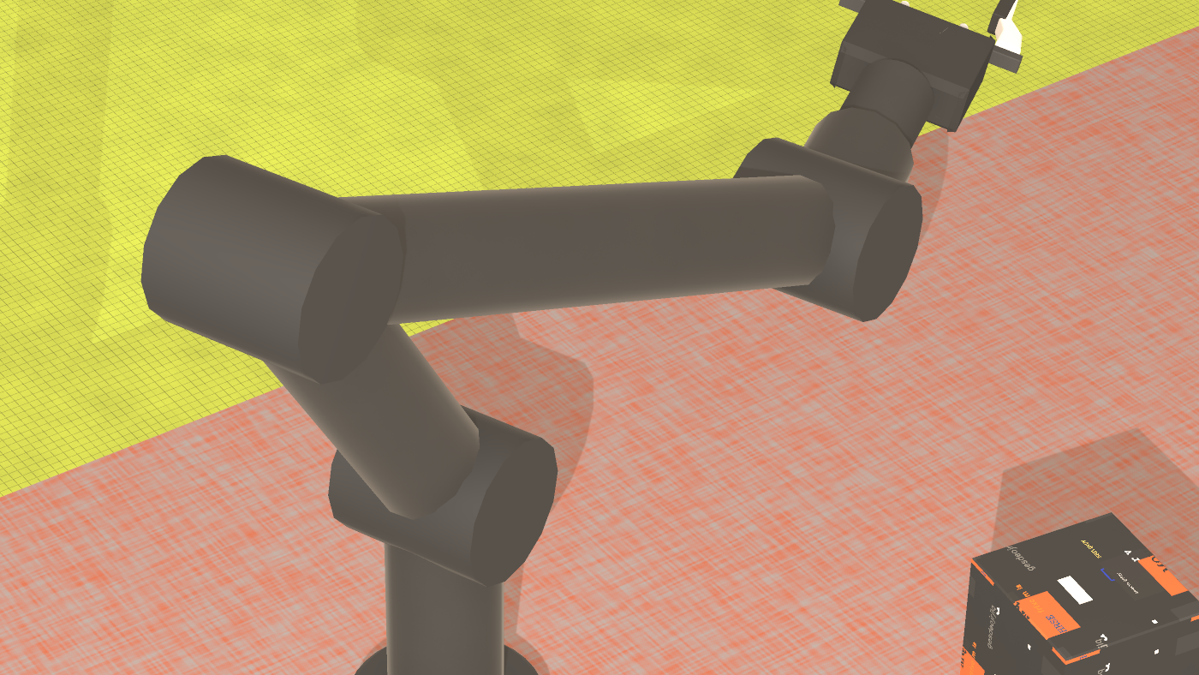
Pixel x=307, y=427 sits 1.95 metres from the camera.
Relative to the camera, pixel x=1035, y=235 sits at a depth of 2.11 metres.
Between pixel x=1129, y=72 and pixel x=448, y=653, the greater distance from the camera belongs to pixel x=1129, y=72.
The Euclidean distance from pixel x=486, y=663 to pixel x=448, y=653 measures 0.02 metres.
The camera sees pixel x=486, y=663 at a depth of 1.70 metres.
